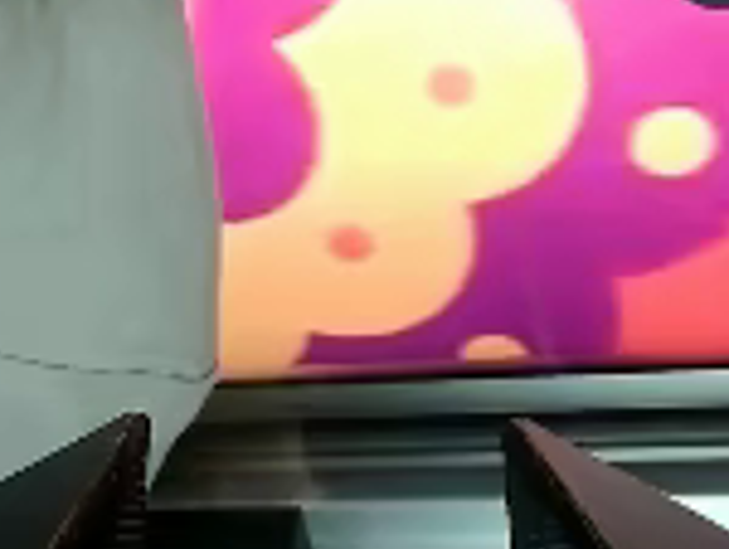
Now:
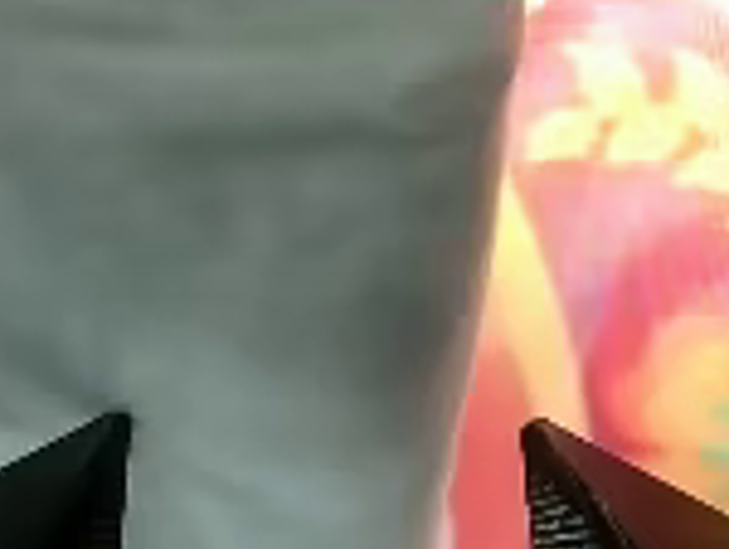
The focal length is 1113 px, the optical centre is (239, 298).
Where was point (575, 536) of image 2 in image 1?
on the gripper
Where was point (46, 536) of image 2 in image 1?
on the gripper
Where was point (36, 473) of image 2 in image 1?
on the gripper
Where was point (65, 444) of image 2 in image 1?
on the gripper
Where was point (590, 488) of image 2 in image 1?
on the gripper
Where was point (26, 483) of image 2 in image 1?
on the gripper
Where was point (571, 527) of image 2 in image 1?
on the gripper
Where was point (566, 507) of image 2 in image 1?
on the gripper
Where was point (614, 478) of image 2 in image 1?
on the gripper
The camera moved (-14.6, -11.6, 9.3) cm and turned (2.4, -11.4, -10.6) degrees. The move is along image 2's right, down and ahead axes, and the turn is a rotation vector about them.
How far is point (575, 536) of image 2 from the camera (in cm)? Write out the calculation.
In image 1: it moves with the camera, so can't triangulate
Depth by eye ≈ 14.3 cm
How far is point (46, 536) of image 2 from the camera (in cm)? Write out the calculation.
In image 1: it moves with the camera, so can't triangulate
Depth by eye ≈ 12.9 cm
